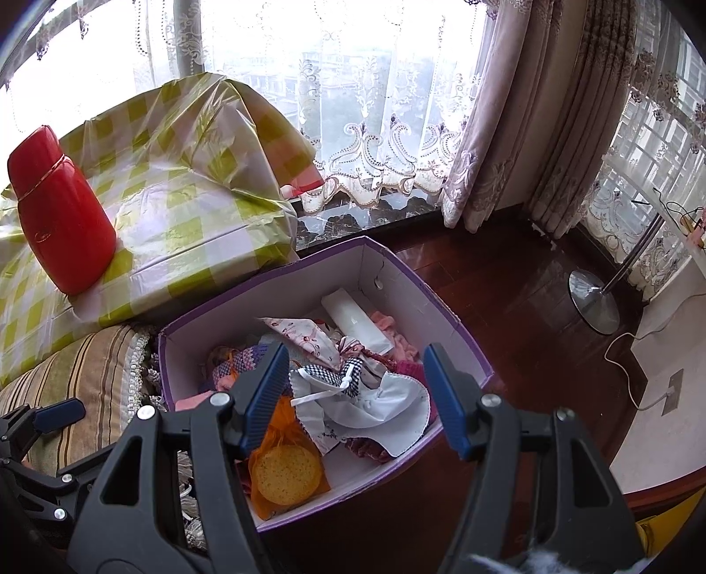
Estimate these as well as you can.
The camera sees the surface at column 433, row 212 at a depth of 126.1 centimetres.
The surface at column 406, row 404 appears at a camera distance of 25.0 centimetres.
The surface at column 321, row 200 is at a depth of 101.2 centimetres.
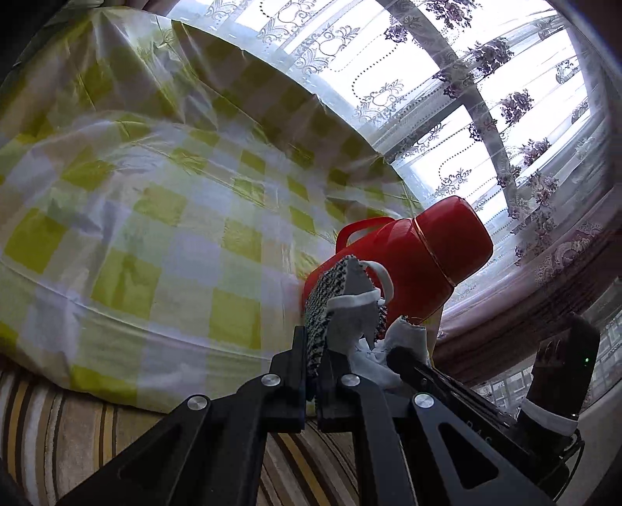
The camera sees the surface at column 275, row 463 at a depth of 14.1 centimetres.
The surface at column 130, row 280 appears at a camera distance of 17.0 centimetres.
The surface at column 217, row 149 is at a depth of 37.6 centimetres.
